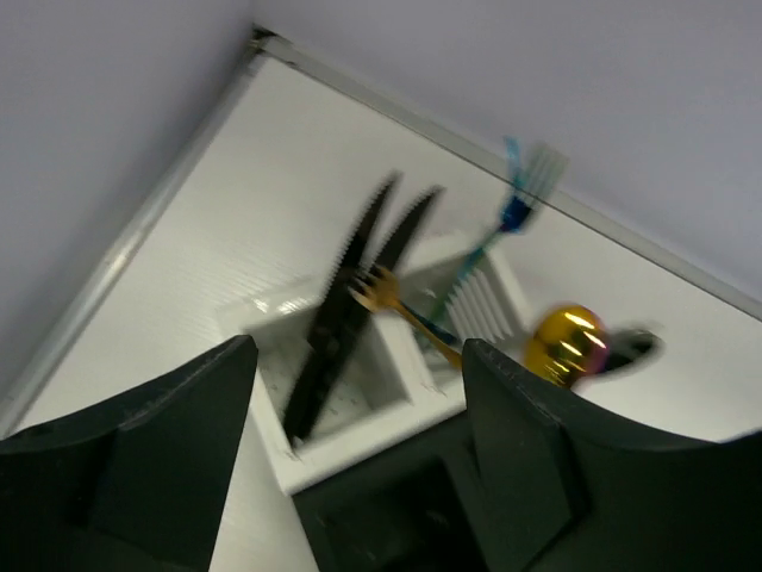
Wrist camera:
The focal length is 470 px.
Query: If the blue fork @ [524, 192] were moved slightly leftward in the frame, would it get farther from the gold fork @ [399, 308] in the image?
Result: no
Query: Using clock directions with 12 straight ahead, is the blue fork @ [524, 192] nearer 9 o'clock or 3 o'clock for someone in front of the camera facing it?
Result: 9 o'clock
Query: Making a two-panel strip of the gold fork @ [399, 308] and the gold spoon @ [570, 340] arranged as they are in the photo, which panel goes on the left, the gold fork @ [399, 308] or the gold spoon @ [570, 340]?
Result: the gold fork
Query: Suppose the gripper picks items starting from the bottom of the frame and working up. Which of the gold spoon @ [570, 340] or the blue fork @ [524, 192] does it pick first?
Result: the gold spoon
